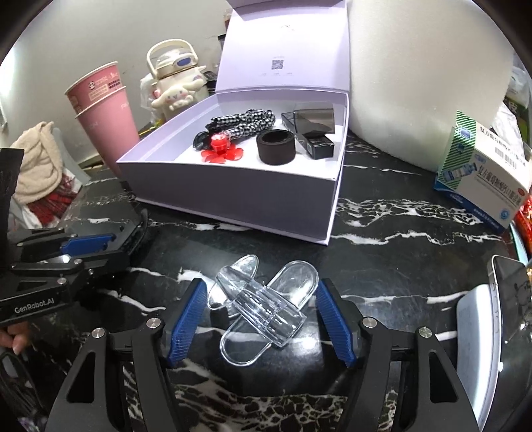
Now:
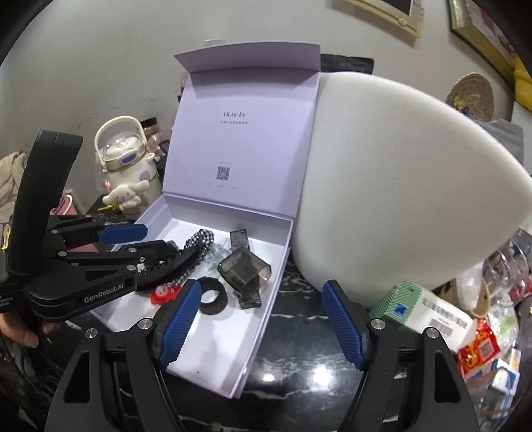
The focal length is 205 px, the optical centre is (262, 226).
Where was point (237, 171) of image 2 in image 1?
[291, 61]
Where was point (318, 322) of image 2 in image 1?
[394, 173]
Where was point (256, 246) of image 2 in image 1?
hidden
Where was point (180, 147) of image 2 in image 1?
[232, 55]
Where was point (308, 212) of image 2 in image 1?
[360, 80]
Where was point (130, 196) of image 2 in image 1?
[182, 95]
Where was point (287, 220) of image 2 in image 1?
[342, 93]
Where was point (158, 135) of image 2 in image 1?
[201, 68]
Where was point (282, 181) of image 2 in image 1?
[331, 65]
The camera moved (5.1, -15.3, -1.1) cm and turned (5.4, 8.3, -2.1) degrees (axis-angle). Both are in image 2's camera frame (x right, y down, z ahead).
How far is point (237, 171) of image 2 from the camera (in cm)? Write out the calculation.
In image 1: (291, 61)
Lens distortion: too large to triangulate
Estimated depth ~ 27.6 cm
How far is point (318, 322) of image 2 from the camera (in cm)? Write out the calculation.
In image 1: (394, 173)
Lens distortion: too large to triangulate
Estimated depth ~ 22.6 cm
